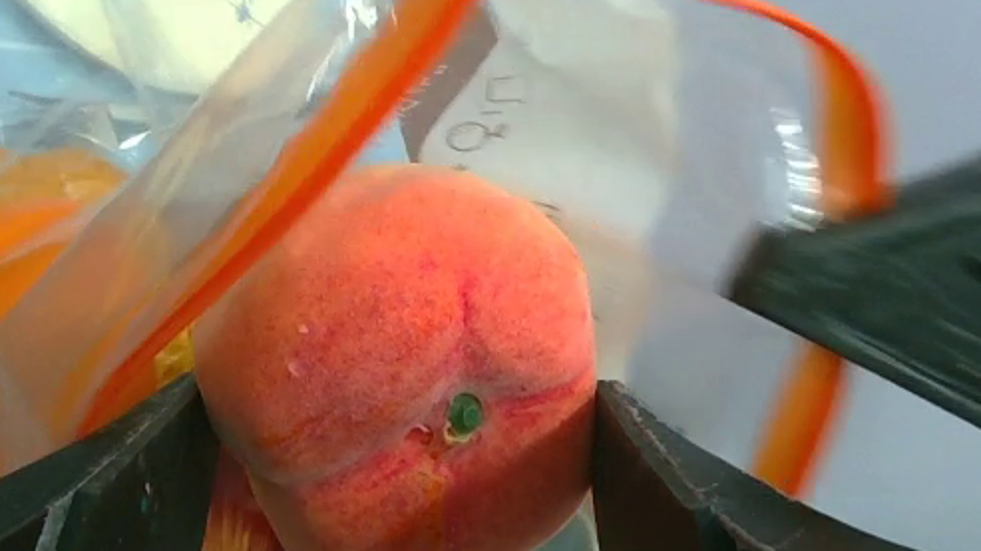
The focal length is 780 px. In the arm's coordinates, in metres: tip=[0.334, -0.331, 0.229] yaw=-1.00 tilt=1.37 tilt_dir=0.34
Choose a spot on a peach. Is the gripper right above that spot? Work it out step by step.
Peach: pixel (396, 370)
Where the gripper would land: (403, 395)
Error right in the image ≈ -0.024 m
Error up in the image ≈ -0.006 m (measured in the arm's xy plane; from this camera angle, the point appears above the landing spot)
Image right, in the arm's axes = (cos(yaw), sin(yaw)) = (cos(-1.00), sin(-1.00)) = (0.540, -0.841)
Image up, in the arm's axes = (-sin(yaw), cos(yaw)) = (0.841, 0.540)
Move = error right * image right + error up * image up = -0.024 * (0.540, -0.841) + (-0.006) * (0.841, 0.540) = (-0.018, 0.017) m
Goal = tip + move = (0.334, -0.331) + (-0.018, 0.017) = (0.316, -0.314) m
Distance to move = sqrt((-0.018)^2 + 0.017^2) = 0.025 m
Lined up (within 0.02 m)? 0.025 >= 0.02, so no
